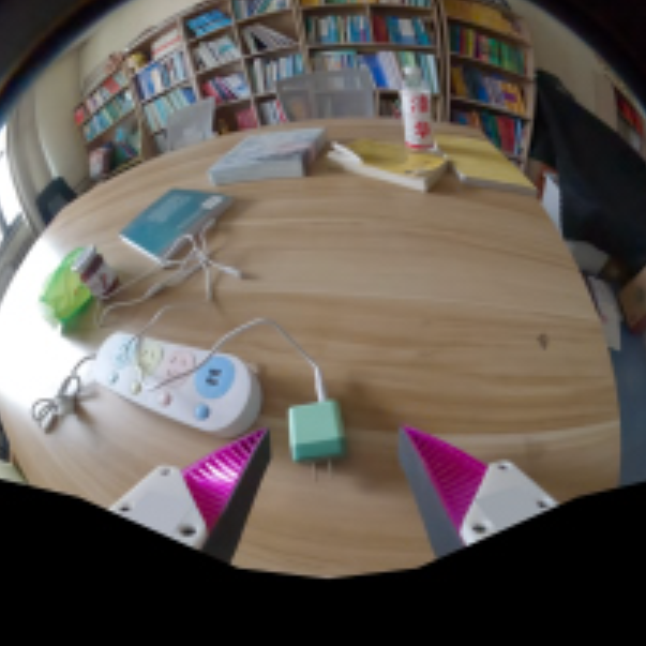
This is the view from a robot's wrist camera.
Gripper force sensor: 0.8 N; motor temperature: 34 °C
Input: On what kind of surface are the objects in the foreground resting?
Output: They are resting on a table with a light wood-grain finish.
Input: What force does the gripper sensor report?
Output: 0.8 N
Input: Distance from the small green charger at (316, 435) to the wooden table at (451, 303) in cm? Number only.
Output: 19.4
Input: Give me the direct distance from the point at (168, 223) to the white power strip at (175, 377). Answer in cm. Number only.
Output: 33.1
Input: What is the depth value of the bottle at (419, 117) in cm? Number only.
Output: 40.9
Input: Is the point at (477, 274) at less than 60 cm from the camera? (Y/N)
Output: Y
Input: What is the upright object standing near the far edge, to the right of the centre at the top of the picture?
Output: It is a bottle with a white label bearing red characters.
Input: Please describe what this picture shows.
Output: The picture shows a two-jawed gripper over a wooden table holding a green plug adapter with a white cable, a white power strip with coloured markings, several books and a bottle, with filled bookshelves in the background.
